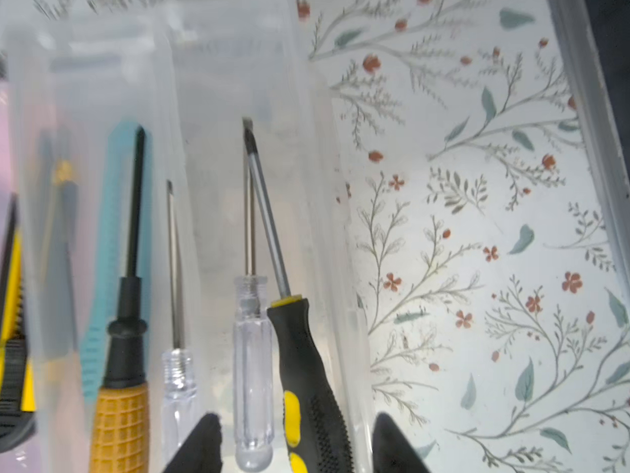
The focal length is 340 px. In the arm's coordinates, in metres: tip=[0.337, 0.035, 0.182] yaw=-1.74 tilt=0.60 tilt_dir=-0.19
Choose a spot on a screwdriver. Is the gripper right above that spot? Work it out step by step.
Screwdriver: pixel (316, 435)
Spot straight below the gripper: (292, 387)
Gap right in the picture ≈ 0.009 m
Gap up in the picture ≈ -0.016 m
Picture right, in the arm's axes = (cos(yaw), sin(yaw)) = (cos(-1.74), sin(-1.74)) = (-0.168, -0.986)
Picture up, in the arm's axes = (-sin(yaw), cos(yaw)) = (0.986, -0.168)
Move = gap right × picture right + gap up × picture up = 0.009 × (-0.168, -0.986) + (-0.016) × (0.986, -0.168) = (-0.017, -0.006) m
New position = tip + move = (0.337, 0.035) + (-0.017, -0.006) = (0.320, 0.029) m
Length of the move = √((-0.017)² + (-0.006)²) = 0.018 m
Lined up (within 0.02 m)? 0.018 < 0.02, so yes
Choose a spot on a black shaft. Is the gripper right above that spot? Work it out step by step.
Black shaft: pixel (141, 134)
Spot straight below the gripper: (292, 387)
Gap right in the picture ≈ -0.072 m
Gap up in the picture ≈ 0.104 m
Picture right, in the arm's axes = (cos(yaw), sin(yaw)) = (cos(-1.74), sin(-1.74)) = (-0.168, -0.986)
Picture up, in the arm's axes = (-sin(yaw), cos(yaw)) = (0.986, -0.168)
Move = gap right × picture right + gap up × picture up = -0.072 × (-0.168, -0.986) + 0.104 × (0.986, -0.168) = (0.115, 0.054) m
New position = tip + move = (0.337, 0.035) + (0.115, 0.054) = (0.452, 0.089) m
Length of the move = √(0.115² + 0.054²) = 0.127 m
Lined up (within 0.02 m)? 0.127 ≥ 0.02, so no
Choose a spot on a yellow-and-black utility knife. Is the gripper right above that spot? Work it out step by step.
Yellow-and-black utility knife: pixel (3, 410)
Spot straight below the gripper: (292, 387)
Gap right in the picture ≈ -0.143 m
Gap up in the picture ≈ -0.019 m
Picture right, in the arm's axes = (cos(yaw), sin(yaw)) = (cos(-1.74), sin(-1.74)) = (-0.168, -0.986)
Picture up, in the arm's axes = (-sin(yaw), cos(yaw)) = (0.986, -0.168)
Move = gap right × picture right + gap up × picture up = -0.143 × (-0.168, -0.986) + (-0.019) × (0.986, -0.168) = (0.005, 0.144) m
New position = tip + move = (0.337, 0.035) + (0.005, 0.144) = (0.342, 0.179) m
Length of the move = √(0.005² + 0.144²) = 0.144 m
Lined up (within 0.02 m)? 0.144 ≥ 0.02, so no
